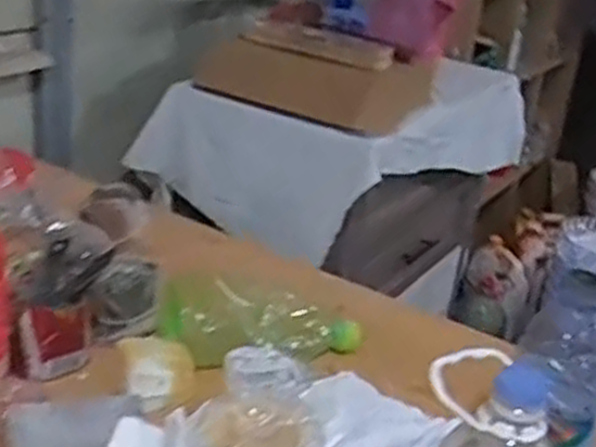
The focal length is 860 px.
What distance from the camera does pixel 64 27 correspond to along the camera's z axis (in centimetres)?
135.2

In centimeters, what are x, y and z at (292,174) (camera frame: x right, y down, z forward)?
(-0.9, -7.9, 138.5)

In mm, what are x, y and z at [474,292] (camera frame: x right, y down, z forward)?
(454, 177, 2205)

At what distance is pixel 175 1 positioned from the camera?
1790 mm

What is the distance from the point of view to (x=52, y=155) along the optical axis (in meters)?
1.397

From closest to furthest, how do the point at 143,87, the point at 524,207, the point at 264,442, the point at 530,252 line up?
1. the point at 264,442
2. the point at 143,87
3. the point at 530,252
4. the point at 524,207

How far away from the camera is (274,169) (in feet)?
4.597

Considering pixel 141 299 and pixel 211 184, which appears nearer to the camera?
pixel 141 299

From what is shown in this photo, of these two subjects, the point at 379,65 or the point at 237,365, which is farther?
the point at 379,65

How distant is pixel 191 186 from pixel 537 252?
1.360 m

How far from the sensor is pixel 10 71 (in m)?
1.338

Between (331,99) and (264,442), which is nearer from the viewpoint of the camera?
(264,442)

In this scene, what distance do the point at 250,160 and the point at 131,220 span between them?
20.36 inches

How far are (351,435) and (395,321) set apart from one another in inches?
9.59

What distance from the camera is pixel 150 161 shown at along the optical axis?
157.9 cm

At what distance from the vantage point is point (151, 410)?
0.703 meters

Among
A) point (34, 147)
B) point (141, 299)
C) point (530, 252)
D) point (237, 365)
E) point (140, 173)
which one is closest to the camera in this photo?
point (237, 365)

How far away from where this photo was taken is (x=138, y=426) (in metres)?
0.631

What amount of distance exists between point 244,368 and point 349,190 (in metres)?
0.705

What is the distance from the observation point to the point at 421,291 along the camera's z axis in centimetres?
209.0

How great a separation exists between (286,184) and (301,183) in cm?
2.9

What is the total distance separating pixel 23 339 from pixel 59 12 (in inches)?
30.45

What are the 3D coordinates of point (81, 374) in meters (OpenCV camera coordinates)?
(-0.187, 0.131, 0.751)
